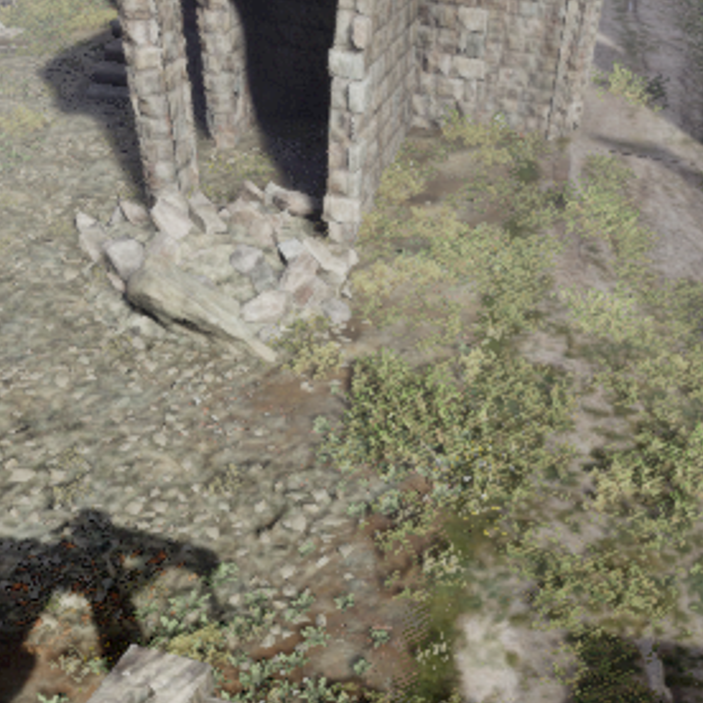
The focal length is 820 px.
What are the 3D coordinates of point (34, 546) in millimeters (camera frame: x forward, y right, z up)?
(9410, -3386, -2202)

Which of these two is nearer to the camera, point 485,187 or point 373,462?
point 373,462

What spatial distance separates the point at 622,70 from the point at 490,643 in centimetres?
1596

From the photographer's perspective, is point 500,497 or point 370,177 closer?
point 500,497

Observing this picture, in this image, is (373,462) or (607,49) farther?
(607,49)

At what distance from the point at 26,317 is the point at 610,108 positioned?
13285 mm

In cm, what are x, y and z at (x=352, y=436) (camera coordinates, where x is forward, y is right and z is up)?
(1075, 6, -115)

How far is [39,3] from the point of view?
2655cm

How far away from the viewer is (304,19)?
18.2 meters

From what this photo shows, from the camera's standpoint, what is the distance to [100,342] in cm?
1246

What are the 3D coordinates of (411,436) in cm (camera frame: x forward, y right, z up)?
(1065, 81, -114)

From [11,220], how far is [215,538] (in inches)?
332

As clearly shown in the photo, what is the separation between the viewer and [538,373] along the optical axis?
11.6 m

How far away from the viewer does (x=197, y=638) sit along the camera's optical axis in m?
8.20

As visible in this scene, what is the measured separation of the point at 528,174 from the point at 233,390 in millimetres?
8438

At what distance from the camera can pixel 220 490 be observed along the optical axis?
10.0 m

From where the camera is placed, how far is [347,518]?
31.5ft

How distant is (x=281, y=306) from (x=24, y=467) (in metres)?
4.18

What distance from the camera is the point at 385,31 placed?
15.0m

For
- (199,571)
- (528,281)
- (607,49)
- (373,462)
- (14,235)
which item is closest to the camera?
(199,571)

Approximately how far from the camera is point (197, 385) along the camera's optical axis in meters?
11.6

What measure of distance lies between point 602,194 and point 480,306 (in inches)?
165

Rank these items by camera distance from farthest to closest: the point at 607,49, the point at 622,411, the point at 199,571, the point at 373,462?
1. the point at 607,49
2. the point at 622,411
3. the point at 373,462
4. the point at 199,571
